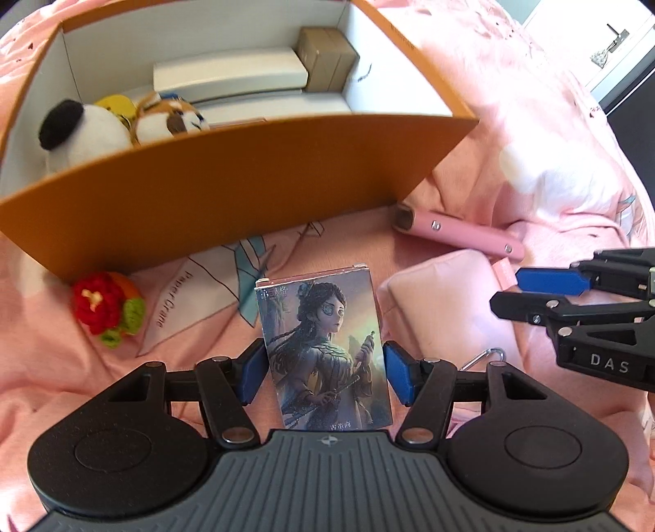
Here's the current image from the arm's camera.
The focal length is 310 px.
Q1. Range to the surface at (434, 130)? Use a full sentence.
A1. The scene depth at the surface at (434, 130) is 163mm.

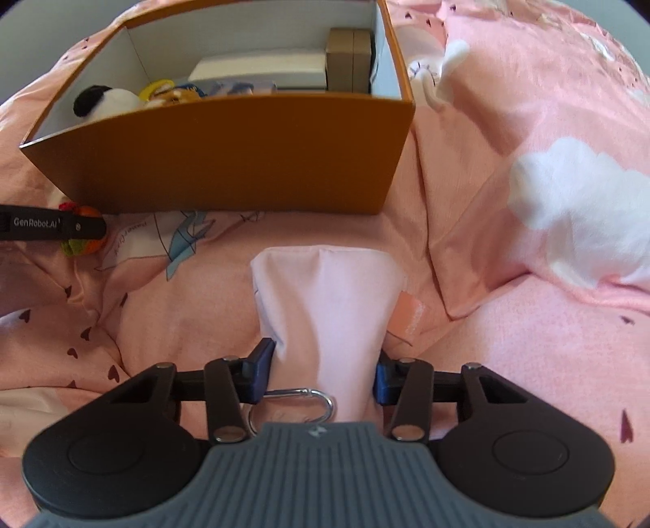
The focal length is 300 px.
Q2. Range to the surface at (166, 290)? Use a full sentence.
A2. The scene depth at the surface at (166, 290) is 213mm.

